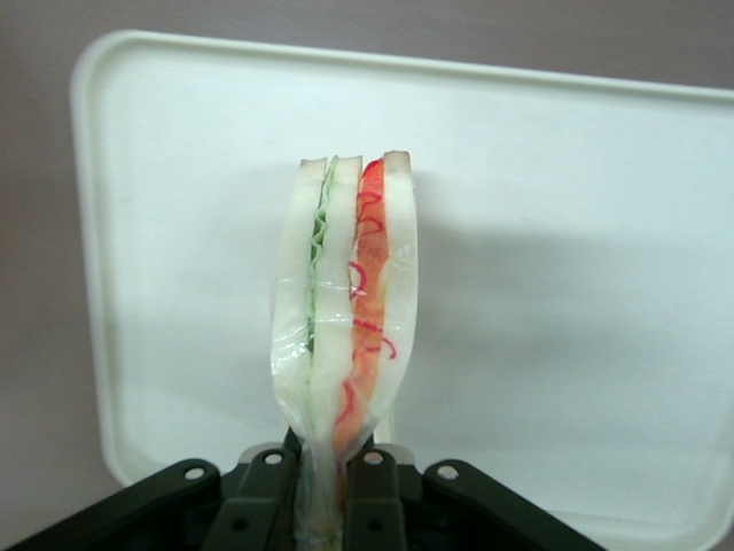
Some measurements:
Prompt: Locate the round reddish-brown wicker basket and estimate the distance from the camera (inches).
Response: not in the image

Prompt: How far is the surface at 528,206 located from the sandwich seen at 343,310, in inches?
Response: roughly 5.4 inches

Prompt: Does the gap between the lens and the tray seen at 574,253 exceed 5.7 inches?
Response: yes

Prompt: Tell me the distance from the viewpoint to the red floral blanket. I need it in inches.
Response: can't see any red floral blanket

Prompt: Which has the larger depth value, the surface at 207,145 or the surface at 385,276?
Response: the surface at 207,145

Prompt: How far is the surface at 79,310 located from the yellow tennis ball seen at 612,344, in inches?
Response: no yellow tennis ball visible

